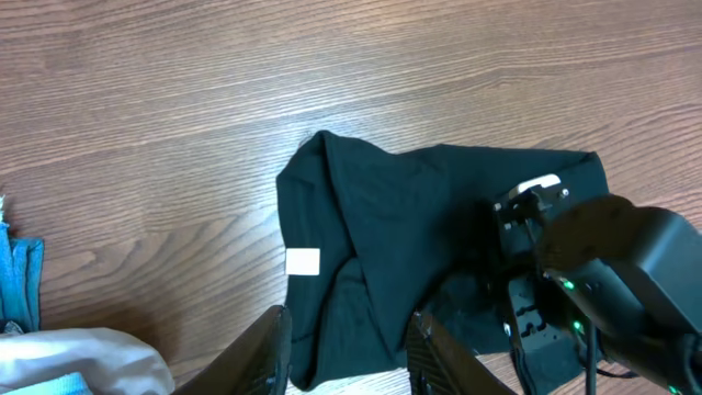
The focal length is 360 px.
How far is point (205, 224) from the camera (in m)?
0.354
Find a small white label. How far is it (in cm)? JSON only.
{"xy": [301, 257], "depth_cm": 37.2}
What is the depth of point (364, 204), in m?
0.385
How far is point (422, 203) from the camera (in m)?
0.406
